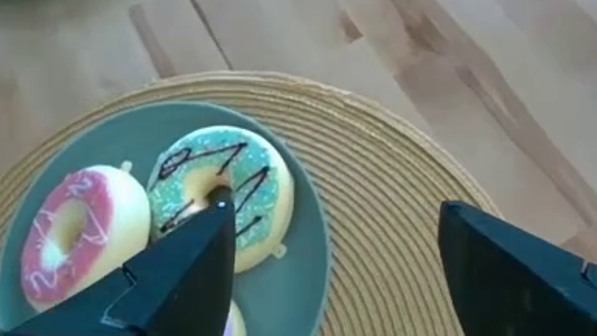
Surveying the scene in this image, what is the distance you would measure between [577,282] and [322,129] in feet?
0.803

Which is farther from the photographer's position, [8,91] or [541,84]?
[8,91]

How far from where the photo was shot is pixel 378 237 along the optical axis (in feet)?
0.945

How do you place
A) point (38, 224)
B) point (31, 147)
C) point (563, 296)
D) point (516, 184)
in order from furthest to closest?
point (31, 147) → point (516, 184) → point (38, 224) → point (563, 296)

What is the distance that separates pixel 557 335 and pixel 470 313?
25mm

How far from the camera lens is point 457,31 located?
32.7cm

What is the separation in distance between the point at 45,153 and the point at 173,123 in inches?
3.50

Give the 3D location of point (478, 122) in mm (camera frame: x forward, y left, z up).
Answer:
(307, -109, 28)

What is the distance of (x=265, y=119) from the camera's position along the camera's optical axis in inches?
12.46

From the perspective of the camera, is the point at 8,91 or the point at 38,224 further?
the point at 8,91

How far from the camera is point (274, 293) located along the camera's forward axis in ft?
0.894

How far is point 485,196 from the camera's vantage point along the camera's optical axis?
291 millimetres

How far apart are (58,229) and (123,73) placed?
12.4 cm

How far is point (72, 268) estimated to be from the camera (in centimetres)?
24.2

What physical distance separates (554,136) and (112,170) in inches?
10.00

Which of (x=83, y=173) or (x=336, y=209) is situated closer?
(x=83, y=173)

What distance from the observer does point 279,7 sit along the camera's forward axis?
0.346 metres

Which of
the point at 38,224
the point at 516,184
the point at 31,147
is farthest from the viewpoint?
the point at 31,147

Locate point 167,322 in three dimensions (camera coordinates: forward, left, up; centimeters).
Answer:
(6.5, 1.7, -1.9)

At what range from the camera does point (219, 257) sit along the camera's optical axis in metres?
0.090

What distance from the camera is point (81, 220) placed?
257mm

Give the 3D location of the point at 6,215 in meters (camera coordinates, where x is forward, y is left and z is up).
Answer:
(0.312, 0.179, -0.029)

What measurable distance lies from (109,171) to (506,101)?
235 mm
